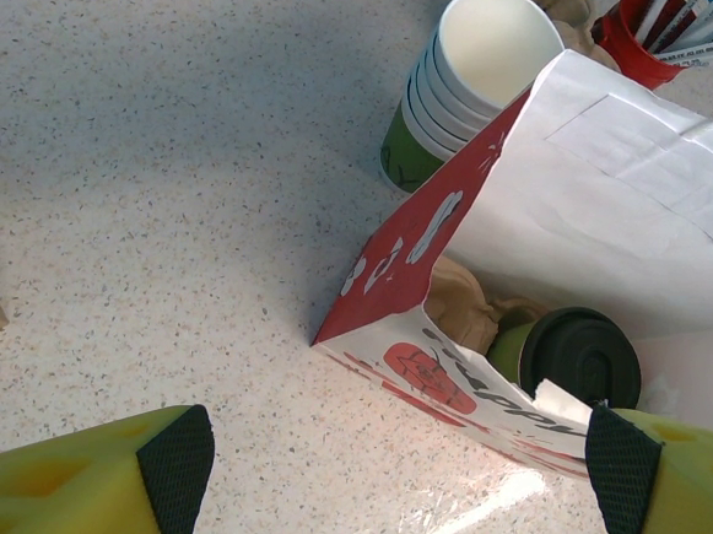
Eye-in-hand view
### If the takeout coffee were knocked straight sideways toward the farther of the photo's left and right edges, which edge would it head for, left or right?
left

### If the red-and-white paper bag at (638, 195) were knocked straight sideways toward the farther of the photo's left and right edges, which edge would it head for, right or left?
left

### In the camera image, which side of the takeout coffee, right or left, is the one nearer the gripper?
left

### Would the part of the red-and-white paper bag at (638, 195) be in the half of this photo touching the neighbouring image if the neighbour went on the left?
no

